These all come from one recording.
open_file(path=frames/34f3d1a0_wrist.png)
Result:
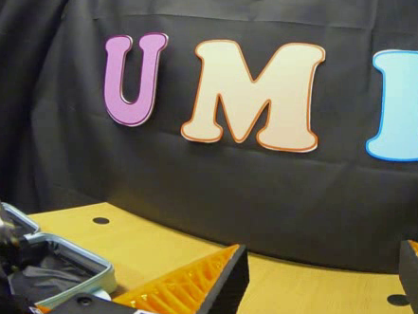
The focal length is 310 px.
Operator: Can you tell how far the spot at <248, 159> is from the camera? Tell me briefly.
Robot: 766 millimetres or so.
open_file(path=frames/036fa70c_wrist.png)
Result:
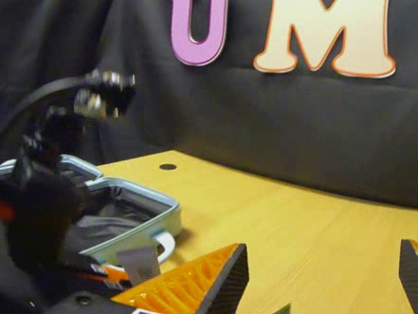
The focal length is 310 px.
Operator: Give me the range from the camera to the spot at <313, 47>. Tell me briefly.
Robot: About 672 millimetres from the camera.
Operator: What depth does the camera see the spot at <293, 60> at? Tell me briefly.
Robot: 711 millimetres, roughly.
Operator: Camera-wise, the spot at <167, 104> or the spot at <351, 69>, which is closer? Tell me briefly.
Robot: The spot at <351, 69> is closer.
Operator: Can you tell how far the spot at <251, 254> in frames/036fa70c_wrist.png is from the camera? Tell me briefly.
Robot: 525 millimetres, roughly.
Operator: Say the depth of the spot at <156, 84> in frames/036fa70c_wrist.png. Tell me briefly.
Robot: Estimated at 1039 millimetres.
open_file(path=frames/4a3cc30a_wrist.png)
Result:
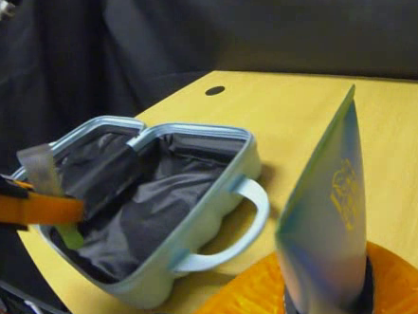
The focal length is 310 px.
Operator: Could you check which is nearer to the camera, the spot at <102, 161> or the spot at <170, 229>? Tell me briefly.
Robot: That would be the spot at <170, 229>.
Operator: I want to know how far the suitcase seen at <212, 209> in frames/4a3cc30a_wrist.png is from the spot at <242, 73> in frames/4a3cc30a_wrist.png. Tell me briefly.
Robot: Estimated: 579 millimetres.
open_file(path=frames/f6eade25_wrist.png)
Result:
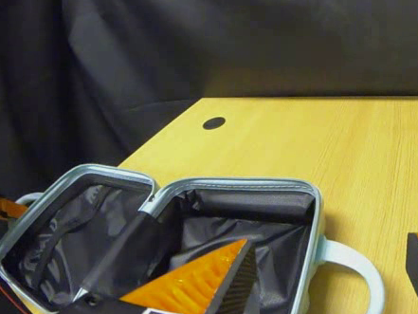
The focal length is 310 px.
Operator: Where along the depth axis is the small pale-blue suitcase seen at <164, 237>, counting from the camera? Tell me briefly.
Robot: Roughly 402 millimetres.
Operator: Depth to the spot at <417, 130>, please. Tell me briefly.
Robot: The camera is 444 millimetres from the spot at <417, 130>.
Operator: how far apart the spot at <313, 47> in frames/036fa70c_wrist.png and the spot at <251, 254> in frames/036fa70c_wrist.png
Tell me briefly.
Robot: Best guess: 558 millimetres.
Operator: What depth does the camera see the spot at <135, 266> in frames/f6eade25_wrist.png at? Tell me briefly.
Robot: Close to 344 millimetres.
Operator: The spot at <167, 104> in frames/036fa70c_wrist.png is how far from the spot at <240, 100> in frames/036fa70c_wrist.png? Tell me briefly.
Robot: 299 millimetres or so.
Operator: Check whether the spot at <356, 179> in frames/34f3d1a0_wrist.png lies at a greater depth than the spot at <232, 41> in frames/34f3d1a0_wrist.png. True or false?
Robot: False
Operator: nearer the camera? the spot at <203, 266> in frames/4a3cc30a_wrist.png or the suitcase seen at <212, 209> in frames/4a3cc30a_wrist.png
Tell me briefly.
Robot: The closer one is the spot at <203, 266> in frames/4a3cc30a_wrist.png.
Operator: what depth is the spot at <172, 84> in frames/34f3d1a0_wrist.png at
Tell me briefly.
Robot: Its depth is about 850 millimetres.
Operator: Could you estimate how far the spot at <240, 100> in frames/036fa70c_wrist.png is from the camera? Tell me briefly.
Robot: Estimated at 839 millimetres.
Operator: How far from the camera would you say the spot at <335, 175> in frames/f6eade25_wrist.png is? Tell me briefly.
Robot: Somewhere near 436 millimetres.
